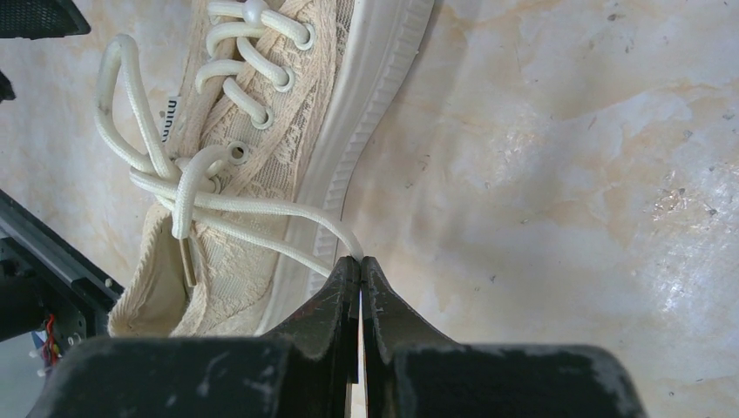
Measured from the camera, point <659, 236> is 129mm away.
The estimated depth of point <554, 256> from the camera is 148mm.
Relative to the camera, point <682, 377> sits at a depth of 134mm.
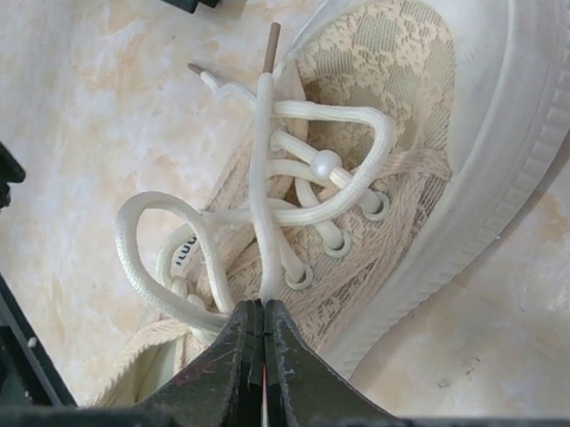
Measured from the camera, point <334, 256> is 156mm away.
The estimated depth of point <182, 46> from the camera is 301mm.
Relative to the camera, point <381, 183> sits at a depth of 152mm.
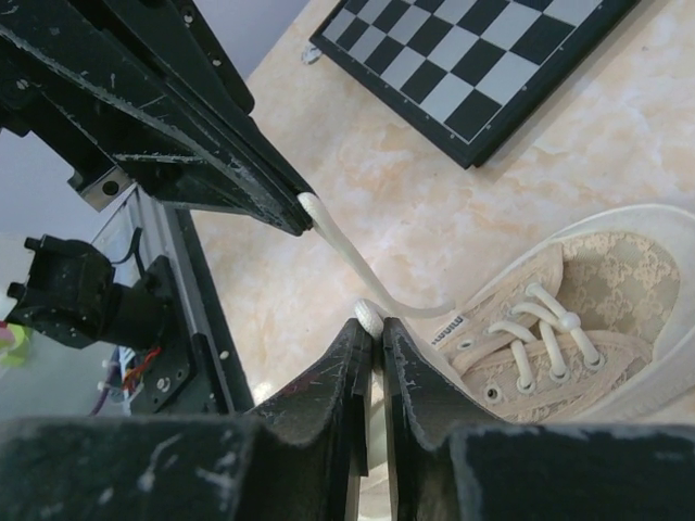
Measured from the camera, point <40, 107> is 172mm away.
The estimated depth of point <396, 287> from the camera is 356mm.
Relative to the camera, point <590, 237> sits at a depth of 224mm.
